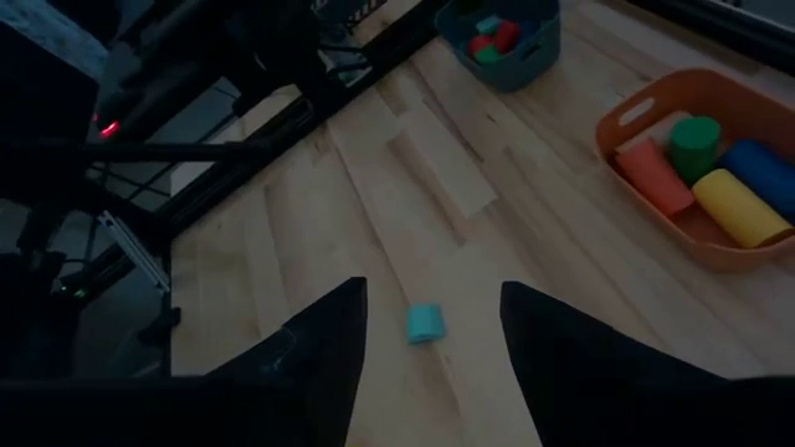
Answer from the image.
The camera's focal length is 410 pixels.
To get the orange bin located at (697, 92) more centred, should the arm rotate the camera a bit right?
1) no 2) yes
2

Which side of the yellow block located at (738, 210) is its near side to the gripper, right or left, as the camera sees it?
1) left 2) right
1

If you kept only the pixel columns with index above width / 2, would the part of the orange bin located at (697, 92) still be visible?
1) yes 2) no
1

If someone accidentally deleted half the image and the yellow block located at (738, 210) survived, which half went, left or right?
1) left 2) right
1

